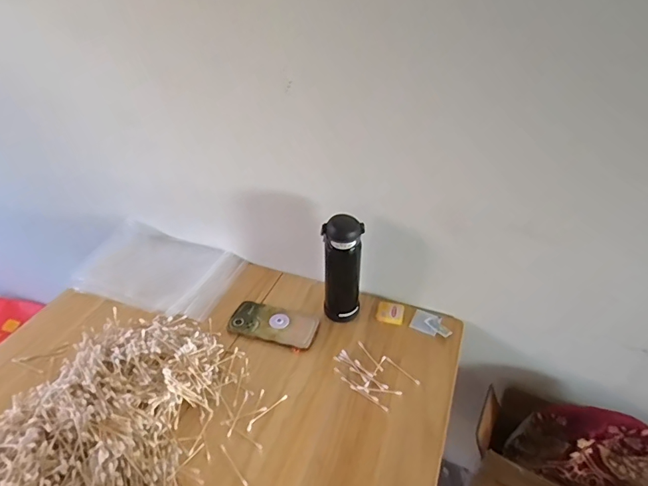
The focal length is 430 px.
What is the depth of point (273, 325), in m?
0.792
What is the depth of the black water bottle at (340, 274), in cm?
77.0
